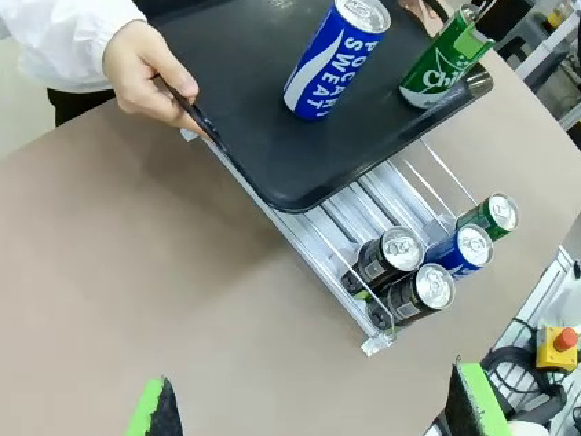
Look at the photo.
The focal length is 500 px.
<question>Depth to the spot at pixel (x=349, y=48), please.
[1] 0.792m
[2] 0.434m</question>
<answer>2</answer>
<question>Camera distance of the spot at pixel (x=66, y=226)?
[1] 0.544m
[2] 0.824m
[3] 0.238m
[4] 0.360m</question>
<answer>1</answer>
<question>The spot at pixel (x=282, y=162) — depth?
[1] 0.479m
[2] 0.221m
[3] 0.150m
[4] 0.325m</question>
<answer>1</answer>
